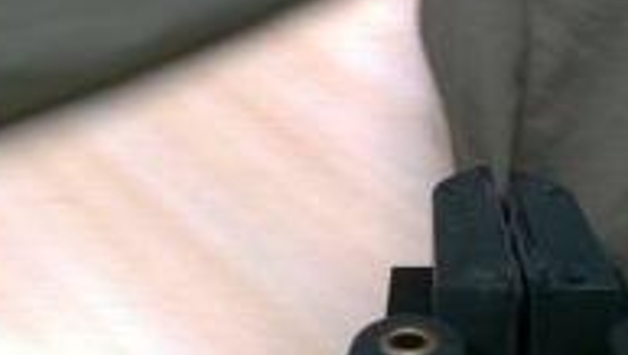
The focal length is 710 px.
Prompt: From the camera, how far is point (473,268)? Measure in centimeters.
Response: about 8 cm

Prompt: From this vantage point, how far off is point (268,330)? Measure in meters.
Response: about 0.16 m

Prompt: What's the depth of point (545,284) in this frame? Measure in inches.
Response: about 3 in

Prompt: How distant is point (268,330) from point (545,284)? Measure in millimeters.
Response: about 96 mm

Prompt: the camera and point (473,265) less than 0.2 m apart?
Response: yes

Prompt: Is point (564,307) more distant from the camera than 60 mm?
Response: yes

